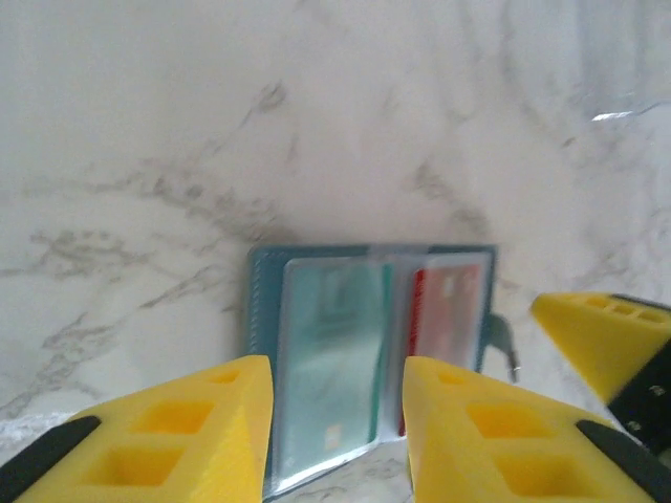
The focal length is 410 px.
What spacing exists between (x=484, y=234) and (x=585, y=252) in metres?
0.138

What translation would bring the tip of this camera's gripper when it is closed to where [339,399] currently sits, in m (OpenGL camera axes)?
(0.001, -0.033, -0.075)

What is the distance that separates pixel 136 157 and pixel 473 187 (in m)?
0.169

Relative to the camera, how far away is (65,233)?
118 millimetres

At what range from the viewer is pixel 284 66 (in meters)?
0.149

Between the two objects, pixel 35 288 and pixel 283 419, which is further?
pixel 283 419

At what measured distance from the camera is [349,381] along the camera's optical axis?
0.172 m

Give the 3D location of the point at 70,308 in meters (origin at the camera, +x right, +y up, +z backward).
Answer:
(-0.079, -0.018, -0.122)

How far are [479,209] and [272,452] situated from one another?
0.541 ft

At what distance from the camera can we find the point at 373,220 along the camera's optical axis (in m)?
0.186

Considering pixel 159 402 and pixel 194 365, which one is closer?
pixel 159 402

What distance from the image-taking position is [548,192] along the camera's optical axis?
0.273 m

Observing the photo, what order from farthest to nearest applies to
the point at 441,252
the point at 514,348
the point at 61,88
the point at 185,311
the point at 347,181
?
the point at 514,348, the point at 441,252, the point at 347,181, the point at 185,311, the point at 61,88

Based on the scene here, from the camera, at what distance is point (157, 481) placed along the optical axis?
0.060 meters

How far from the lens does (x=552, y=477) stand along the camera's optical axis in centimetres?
5.9

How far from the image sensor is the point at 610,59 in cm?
29.6

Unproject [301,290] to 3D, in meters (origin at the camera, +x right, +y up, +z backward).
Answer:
(-0.012, -0.015, -0.150)

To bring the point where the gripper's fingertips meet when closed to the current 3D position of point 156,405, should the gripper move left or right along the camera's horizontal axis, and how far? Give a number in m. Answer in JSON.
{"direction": "left", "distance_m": 0.031}

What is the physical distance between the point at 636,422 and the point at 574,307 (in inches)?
2.42

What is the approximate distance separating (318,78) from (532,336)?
0.776 ft

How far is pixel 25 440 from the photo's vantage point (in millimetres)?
120

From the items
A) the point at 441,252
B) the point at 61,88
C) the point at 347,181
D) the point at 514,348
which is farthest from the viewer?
the point at 514,348

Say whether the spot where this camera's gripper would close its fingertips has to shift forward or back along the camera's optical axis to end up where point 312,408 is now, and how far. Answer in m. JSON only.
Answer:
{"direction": "forward", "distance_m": 0.066}

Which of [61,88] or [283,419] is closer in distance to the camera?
[61,88]

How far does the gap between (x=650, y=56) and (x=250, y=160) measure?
368 mm

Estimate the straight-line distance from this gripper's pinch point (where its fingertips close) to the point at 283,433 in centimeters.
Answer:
7.4

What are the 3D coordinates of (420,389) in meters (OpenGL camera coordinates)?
(0.016, -0.027, -0.078)
